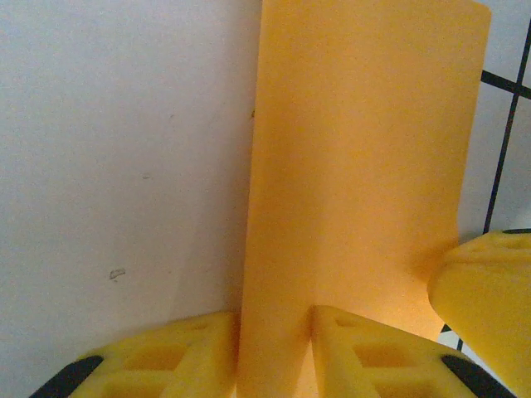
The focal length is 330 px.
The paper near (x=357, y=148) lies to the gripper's right.
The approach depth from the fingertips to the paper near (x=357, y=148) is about 2.3 cm.
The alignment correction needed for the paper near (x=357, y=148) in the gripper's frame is 2.5 cm right and 4.4 cm up.
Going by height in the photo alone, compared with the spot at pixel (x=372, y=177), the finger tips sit lower.
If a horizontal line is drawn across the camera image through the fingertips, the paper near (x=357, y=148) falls above it.
